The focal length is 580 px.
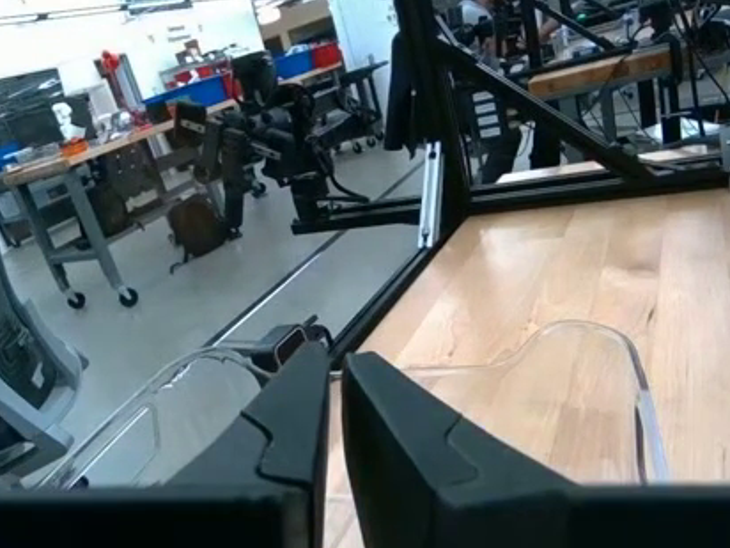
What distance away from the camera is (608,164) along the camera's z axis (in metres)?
0.721

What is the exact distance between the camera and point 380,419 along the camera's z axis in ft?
0.261

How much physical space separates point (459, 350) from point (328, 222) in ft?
1.578

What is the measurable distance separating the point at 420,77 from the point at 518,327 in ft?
1.297

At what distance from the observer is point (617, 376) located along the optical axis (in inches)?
16.28

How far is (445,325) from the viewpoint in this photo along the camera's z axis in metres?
0.540

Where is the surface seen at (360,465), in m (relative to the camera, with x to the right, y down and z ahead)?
(-0.001, 0.030, 0.091)

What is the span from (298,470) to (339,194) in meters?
0.918

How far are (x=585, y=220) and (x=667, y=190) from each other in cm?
9.9

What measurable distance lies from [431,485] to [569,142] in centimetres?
72.6

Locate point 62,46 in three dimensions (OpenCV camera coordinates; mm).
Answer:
(-2674, -2016, 4758)

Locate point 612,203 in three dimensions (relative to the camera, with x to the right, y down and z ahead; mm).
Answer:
(289, -84, 728)

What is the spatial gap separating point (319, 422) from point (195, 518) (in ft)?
0.136

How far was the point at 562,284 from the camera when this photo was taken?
56.0 centimetres

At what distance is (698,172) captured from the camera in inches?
26.89

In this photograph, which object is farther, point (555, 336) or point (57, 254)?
point (57, 254)

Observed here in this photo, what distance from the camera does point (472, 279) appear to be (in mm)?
619

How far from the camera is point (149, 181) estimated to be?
428.1cm

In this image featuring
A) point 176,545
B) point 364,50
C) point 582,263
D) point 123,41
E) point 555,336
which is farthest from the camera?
point 364,50

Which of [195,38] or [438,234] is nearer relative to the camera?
[438,234]

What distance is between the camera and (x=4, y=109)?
4.502 metres

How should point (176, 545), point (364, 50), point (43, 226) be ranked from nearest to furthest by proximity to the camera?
point (176, 545) < point (43, 226) < point (364, 50)

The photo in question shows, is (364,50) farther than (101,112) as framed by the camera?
Yes
